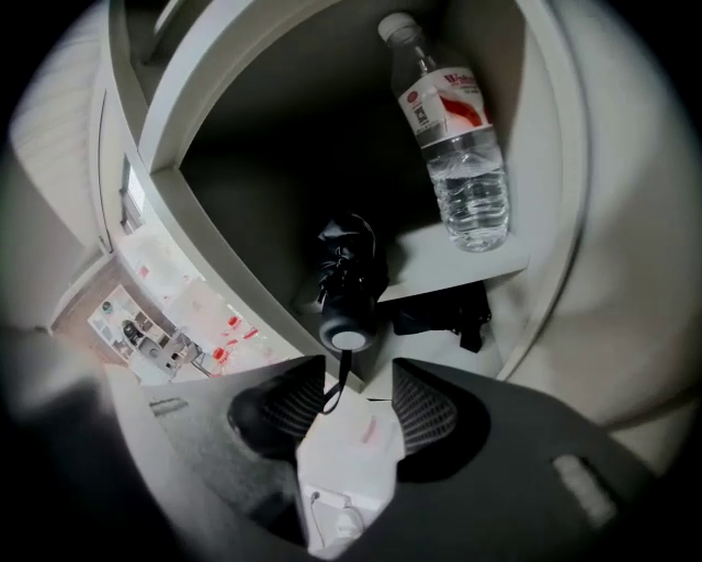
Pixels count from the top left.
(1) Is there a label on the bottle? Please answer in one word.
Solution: Yes
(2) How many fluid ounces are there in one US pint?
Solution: There are 16 US fluid ounces in one US pint.
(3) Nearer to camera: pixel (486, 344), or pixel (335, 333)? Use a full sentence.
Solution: Of pixel (335, 333) and pixel (486, 344), the one nearer the lens is pixel (335, 333).
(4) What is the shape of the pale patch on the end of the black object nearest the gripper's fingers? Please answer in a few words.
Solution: Round, like a disc.
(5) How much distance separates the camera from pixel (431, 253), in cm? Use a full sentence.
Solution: By my estimate, pixel (431, 253) is 17.5 cm from the camera.
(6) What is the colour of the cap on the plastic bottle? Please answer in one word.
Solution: White
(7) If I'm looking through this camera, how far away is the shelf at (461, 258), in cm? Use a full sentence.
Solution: The shelf at (461, 258) is at a depth of 14.8 cm.
